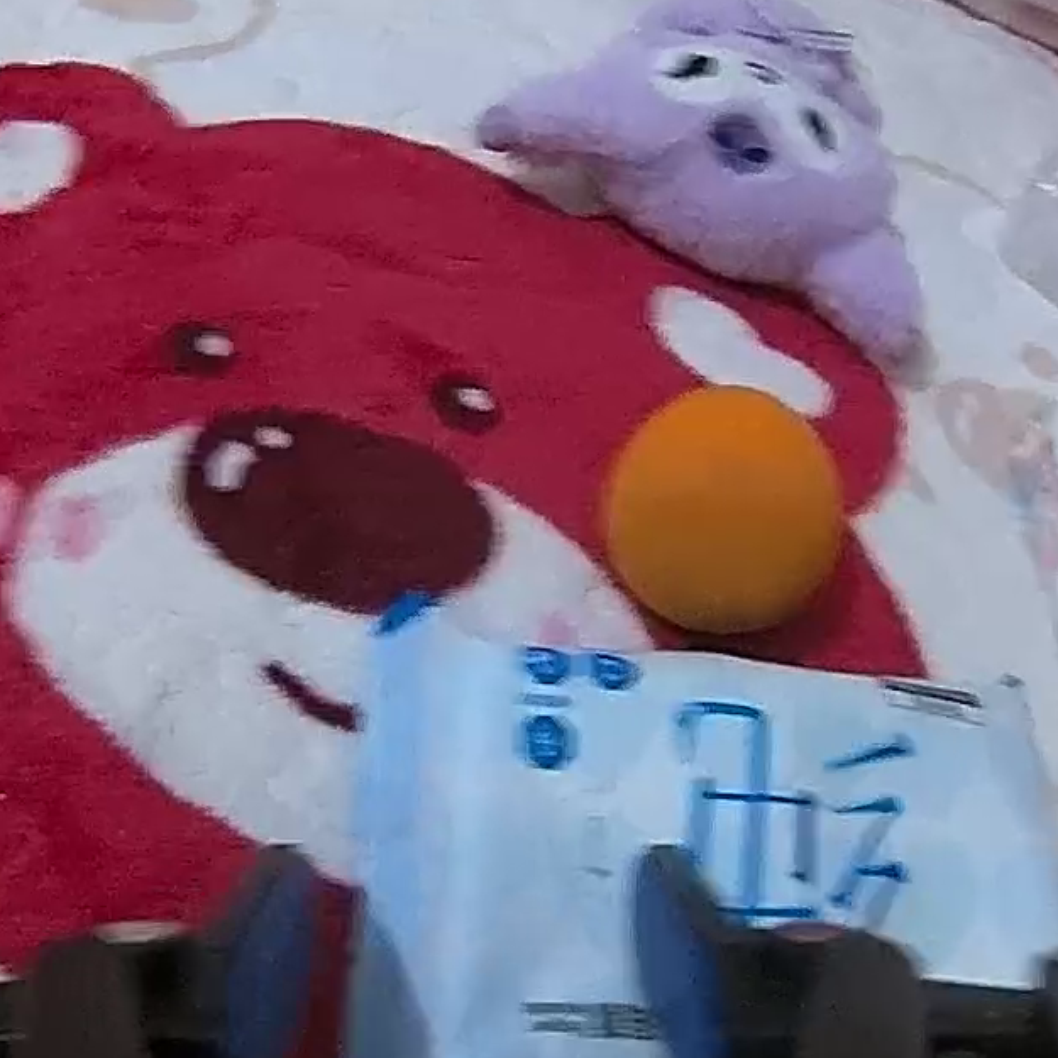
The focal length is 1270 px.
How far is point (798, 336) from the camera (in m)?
0.275
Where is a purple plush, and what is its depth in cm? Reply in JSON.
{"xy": [721, 129], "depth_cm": 26.5}
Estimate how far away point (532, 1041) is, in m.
0.151
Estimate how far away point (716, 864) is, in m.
0.169
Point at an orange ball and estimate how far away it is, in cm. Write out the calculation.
Location: (721, 496)
Edges: (626, 442), (823, 583)
Size in pixels = √((823 − 626)² + (583 − 442)²) = 242 px
True size ≈ 4.1 cm
Depth = focal length × true size ÷ size in pixels = 1270 × 4.1 ÷ 242 = 21.5 cm
